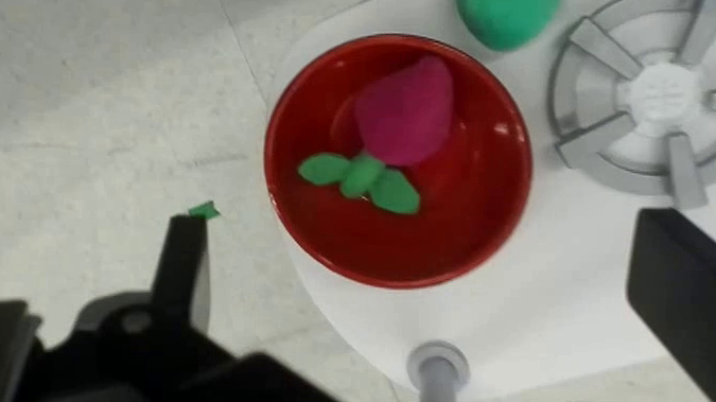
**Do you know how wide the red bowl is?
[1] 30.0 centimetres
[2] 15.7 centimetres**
[2]

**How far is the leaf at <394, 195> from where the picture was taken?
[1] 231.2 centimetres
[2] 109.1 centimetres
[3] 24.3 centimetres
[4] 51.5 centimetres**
[4]

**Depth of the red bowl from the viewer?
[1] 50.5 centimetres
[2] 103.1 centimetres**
[1]

